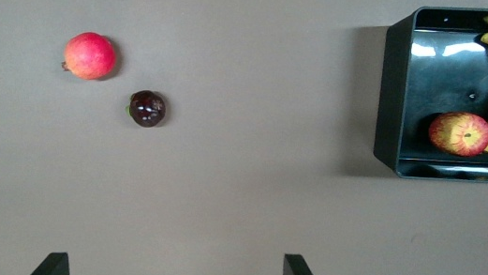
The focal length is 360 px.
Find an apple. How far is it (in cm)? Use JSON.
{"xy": [460, 134], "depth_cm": 54.0}
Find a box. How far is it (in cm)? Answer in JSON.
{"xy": [392, 94], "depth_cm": 55.2}
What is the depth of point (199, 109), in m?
0.632
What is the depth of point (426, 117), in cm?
61.0
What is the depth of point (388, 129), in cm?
56.6
